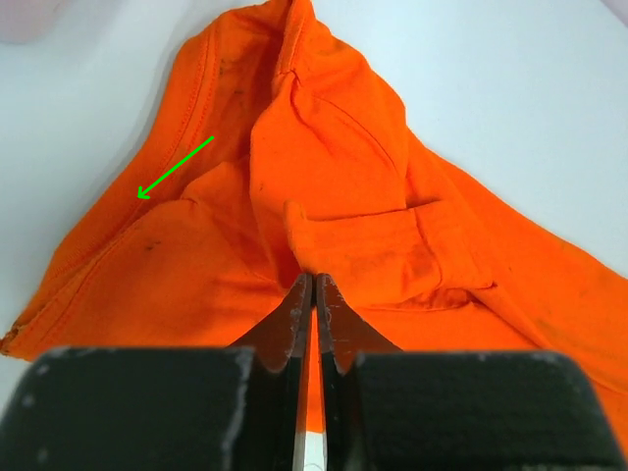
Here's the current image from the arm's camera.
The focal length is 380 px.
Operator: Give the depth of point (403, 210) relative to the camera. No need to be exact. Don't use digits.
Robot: twenty-six centimetres
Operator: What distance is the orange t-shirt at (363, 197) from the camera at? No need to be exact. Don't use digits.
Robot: twenty-four centimetres
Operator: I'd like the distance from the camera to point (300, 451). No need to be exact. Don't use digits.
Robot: eight centimetres
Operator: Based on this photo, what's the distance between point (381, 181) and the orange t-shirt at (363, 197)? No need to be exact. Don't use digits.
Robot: two centimetres
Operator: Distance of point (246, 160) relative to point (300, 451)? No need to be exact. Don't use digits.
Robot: sixteen centimetres
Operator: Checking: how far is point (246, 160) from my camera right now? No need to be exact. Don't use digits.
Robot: twenty-one centimetres
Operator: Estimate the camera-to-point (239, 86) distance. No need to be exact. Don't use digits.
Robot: twenty-two centimetres
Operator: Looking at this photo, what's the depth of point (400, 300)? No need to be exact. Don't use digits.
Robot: twenty-five centimetres
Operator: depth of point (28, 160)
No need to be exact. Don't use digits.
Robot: seventeen centimetres
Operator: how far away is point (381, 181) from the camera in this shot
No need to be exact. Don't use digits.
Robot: twenty-five centimetres
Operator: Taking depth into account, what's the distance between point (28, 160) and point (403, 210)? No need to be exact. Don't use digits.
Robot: twenty-one centimetres
